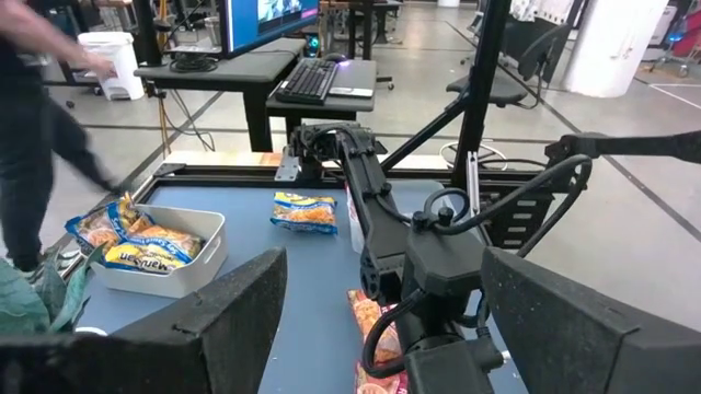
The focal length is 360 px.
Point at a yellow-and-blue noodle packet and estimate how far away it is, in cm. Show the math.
Location: (302, 213)
Edges: (274, 209), (334, 216)
Apparent size = √((334 - 274)² + (216 - 209)²) = 60 px
Physical size ≈ 11.8 cm
Distance = focal length · physical size / apparent size = 360 · 11.8 / 60 = 70.8 cm
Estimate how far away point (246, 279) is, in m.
0.081
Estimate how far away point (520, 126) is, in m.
3.256
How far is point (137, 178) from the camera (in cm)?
237.6
